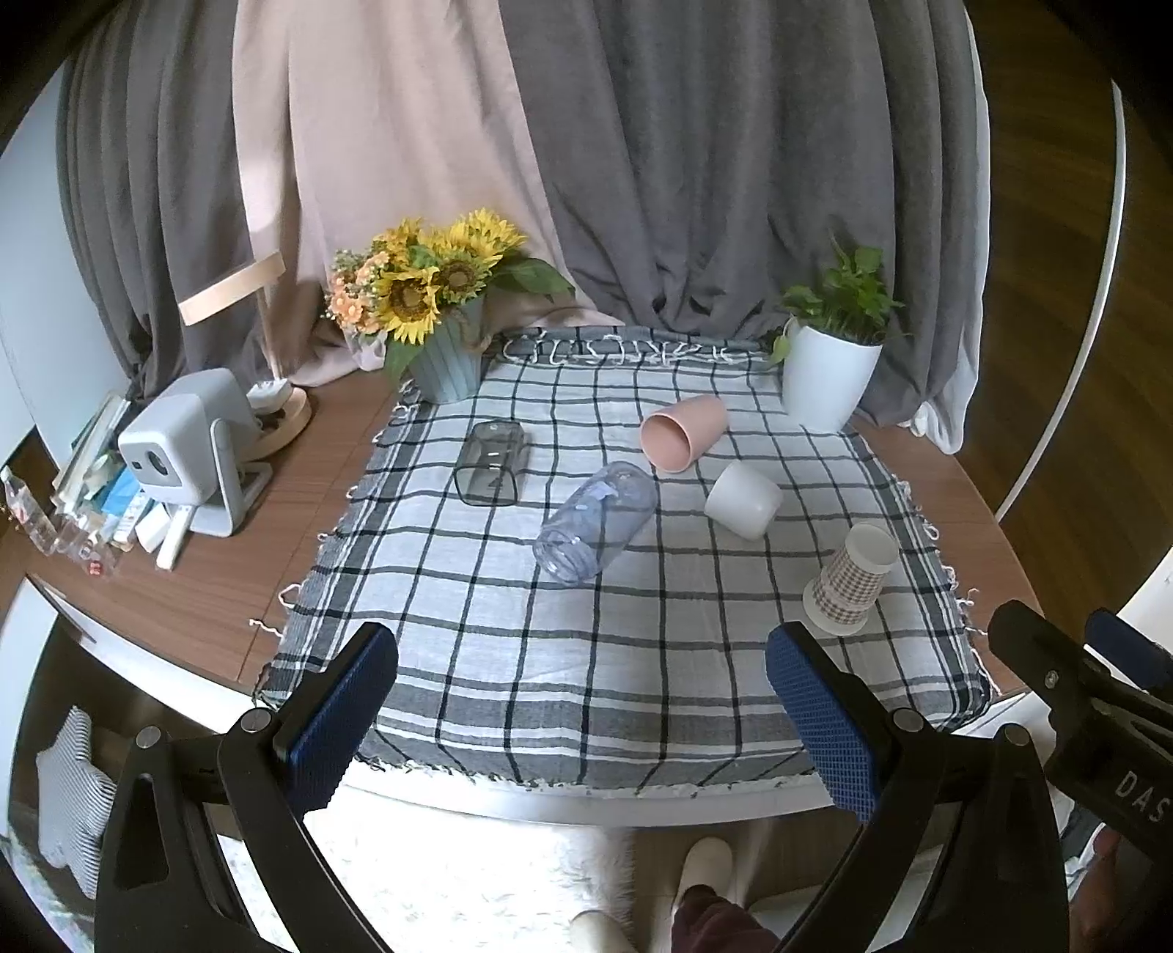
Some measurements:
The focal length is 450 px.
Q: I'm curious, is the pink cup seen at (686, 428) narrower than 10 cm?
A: Yes
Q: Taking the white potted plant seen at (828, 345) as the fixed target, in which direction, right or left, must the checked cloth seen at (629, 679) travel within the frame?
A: right
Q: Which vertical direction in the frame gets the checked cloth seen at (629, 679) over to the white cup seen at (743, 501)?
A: up
